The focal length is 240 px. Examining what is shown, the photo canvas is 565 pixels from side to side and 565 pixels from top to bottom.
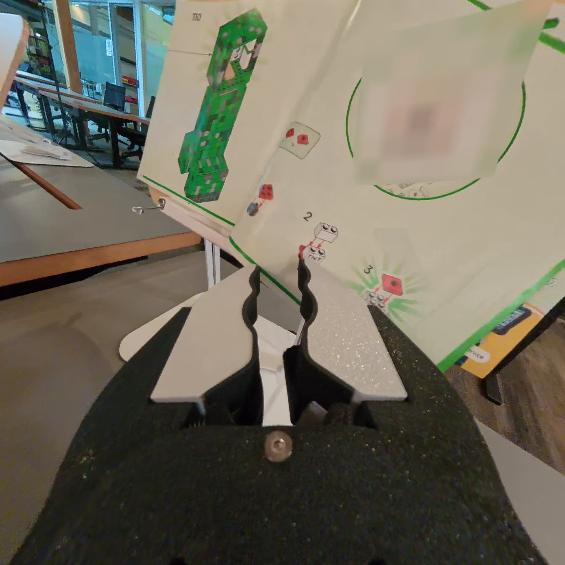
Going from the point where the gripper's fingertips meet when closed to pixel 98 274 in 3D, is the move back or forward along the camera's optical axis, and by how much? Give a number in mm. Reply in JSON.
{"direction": "forward", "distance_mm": 240}

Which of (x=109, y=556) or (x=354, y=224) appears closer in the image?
(x=109, y=556)

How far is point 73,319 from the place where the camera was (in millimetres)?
294

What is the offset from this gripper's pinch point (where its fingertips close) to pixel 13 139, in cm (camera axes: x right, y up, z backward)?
(-79.0, 41.3, -55.3)

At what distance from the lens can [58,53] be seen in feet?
13.205

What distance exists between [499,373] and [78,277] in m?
2.274

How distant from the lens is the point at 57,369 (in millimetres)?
240

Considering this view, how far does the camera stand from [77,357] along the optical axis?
0.255 m

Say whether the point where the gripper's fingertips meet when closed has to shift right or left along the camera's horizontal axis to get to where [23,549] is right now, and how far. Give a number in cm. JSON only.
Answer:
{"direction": "left", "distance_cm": 4.3}

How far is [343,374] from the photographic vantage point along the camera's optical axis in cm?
6.8

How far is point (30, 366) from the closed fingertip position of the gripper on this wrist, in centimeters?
28.2

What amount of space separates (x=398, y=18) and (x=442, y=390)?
186 mm

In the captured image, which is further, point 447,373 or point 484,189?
point 447,373

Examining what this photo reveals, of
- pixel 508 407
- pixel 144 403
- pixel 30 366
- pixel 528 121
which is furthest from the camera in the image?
pixel 508 407

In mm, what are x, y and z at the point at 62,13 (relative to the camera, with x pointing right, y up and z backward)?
(-3373, 4127, -3639)

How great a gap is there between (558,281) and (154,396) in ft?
0.640

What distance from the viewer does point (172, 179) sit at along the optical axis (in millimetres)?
245

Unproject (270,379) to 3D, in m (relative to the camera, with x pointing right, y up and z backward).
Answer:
(-0.014, -0.118, -0.289)

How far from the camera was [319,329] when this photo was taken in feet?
0.274

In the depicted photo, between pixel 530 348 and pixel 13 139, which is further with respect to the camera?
pixel 530 348

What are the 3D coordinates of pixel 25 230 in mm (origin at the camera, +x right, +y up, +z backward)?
(-371, 75, -342)

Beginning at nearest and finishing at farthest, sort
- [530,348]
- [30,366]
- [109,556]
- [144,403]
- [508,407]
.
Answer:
[109,556] → [144,403] → [30,366] → [508,407] → [530,348]

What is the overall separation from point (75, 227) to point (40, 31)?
22.160ft

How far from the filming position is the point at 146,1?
4248 mm

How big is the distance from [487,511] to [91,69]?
23.915 ft

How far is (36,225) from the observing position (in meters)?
0.360

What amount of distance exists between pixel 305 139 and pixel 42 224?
0.443 meters
